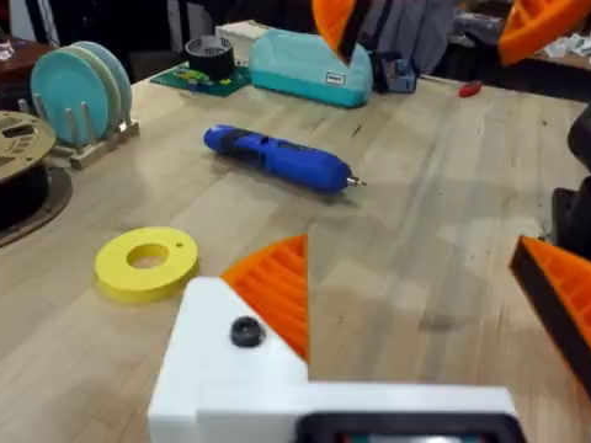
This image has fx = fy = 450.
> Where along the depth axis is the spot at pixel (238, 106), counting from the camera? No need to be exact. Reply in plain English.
Looking through the camera, the spot at pixel (238, 106) is about 75 centimeters away.
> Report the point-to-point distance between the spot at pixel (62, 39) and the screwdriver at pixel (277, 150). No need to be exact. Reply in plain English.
The 3D distance between the spot at pixel (62, 39) and the screwdriver at pixel (277, 150) comes to 242 centimeters.
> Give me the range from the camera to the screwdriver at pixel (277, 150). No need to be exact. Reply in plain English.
Looking through the camera, the screwdriver at pixel (277, 150) is about 54 centimeters away.
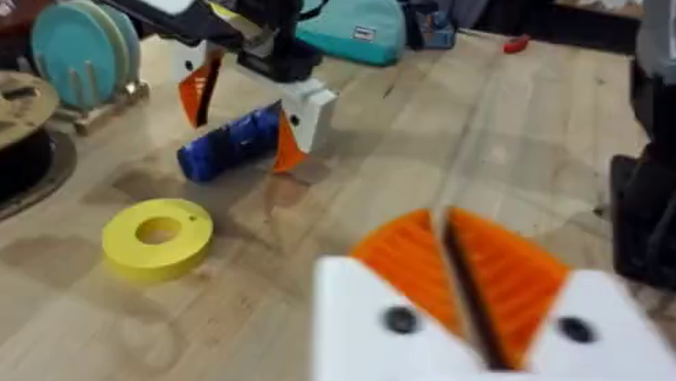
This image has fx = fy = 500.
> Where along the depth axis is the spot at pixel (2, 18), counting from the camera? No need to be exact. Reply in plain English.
Looking through the camera, the spot at pixel (2, 18) is about 116 centimeters away.
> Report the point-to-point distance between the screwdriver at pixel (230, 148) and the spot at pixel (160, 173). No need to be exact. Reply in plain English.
The 3D distance between the screwdriver at pixel (230, 148) and the spot at pixel (160, 173) comes to 8 centimeters.
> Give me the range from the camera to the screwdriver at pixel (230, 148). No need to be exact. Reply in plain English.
Looking through the camera, the screwdriver at pixel (230, 148) is about 50 centimeters away.
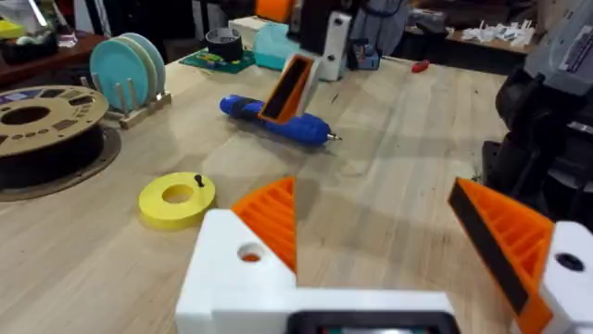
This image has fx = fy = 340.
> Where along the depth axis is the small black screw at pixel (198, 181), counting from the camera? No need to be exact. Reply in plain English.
Looking through the camera, the small black screw at pixel (198, 181) is about 41 centimeters away.
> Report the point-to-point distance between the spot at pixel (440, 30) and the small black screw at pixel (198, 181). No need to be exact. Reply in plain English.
The 3D distance between the spot at pixel (440, 30) and the small black screw at pixel (198, 181) comes to 162 centimeters.
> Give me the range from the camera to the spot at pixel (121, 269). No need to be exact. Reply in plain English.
Looking through the camera, the spot at pixel (121, 269) is about 33 centimeters away.
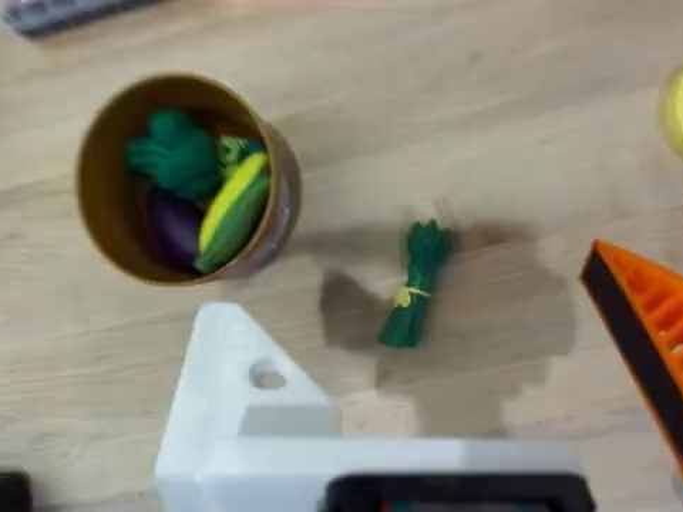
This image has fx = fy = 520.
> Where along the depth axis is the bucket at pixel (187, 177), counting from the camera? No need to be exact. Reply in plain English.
Looking through the camera, the bucket at pixel (187, 177) is about 38 centimeters away.
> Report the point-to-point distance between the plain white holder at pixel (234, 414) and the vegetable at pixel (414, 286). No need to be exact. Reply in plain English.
The 3D distance between the plain white holder at pixel (234, 414) and the vegetable at pixel (414, 286) comes to 29 centimeters.
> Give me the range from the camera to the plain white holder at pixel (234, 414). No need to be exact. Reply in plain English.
Looking through the camera, the plain white holder at pixel (234, 414) is about 12 centimeters away.
